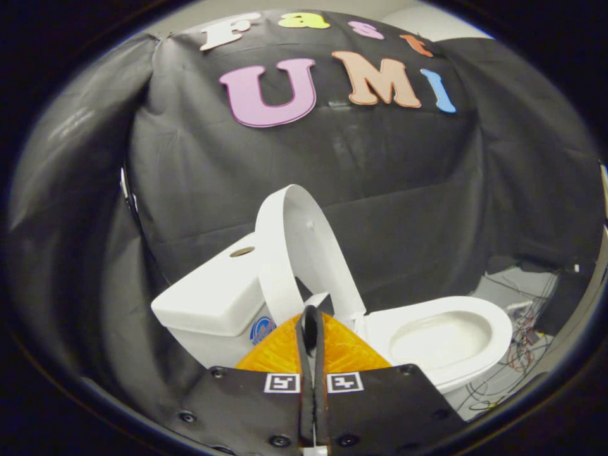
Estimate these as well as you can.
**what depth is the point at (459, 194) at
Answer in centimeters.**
It's about 74.7 cm away.

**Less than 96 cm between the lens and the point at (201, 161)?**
Yep

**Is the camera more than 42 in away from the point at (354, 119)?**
Nope

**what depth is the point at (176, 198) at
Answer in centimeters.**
Estimated at 49.1 cm.

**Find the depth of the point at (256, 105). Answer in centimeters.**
Roughly 49.4 cm from the viewpoint.

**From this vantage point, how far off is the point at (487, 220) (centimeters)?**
I'd estimate 79.6 cm.

